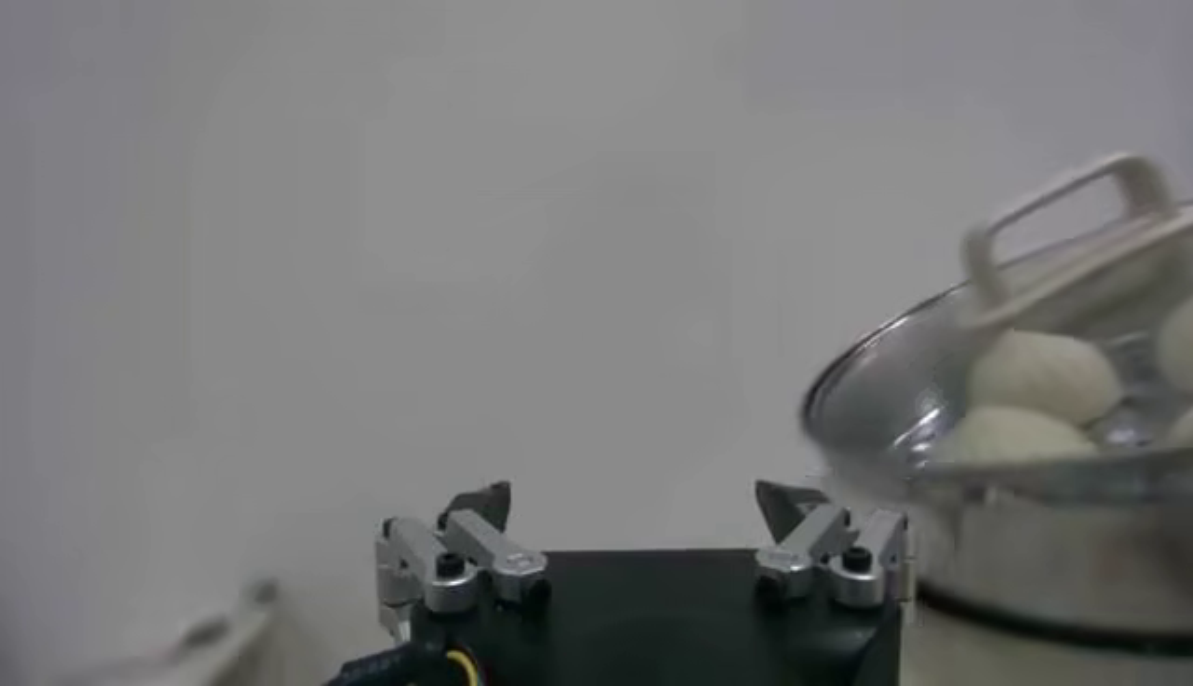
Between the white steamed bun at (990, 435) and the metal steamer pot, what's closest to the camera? The metal steamer pot
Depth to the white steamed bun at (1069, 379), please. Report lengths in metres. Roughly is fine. Approx. 0.34 metres
